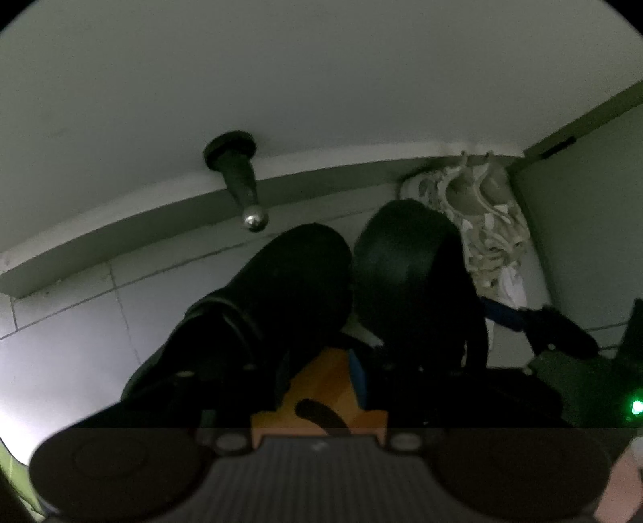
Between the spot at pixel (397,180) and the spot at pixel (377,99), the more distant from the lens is the spot at pixel (397,180).
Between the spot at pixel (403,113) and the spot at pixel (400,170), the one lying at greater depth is the spot at pixel (400,170).
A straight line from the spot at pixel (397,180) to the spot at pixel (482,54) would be 9.6 inches long.
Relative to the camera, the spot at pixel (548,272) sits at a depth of 22.9 inches.
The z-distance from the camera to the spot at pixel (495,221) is 13.8 inches.
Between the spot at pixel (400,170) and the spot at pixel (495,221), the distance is 6.0 inches.
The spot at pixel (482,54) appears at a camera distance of 7.9 inches.
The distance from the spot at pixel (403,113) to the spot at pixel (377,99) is 2.1 inches.
